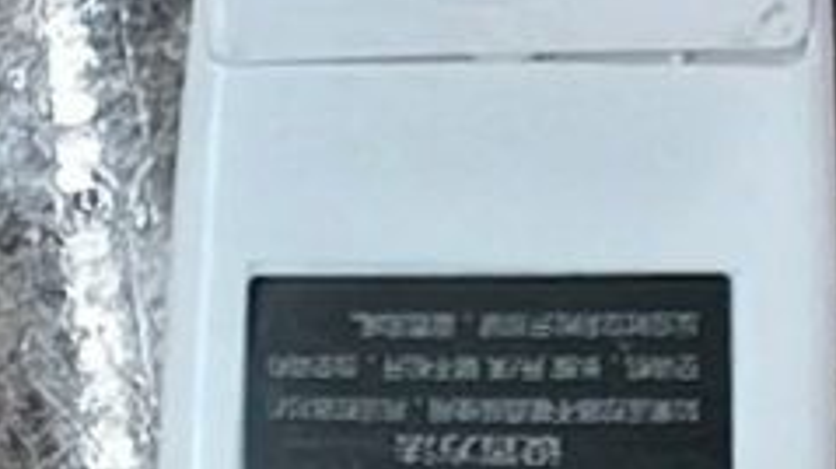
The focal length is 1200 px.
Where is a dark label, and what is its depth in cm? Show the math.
Position in the image: (512, 390)
Opposite edges: (246, 390), (729, 390)
Apparent size = 729 − 246 = 483 px
True size ≈ 3.6 cm
Distance from the camera = focal length × true size / apparent size = 1200 × 3.6 / 483 = 8.9 cm
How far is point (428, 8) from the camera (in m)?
0.093
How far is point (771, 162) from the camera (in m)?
0.089
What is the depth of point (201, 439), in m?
0.091
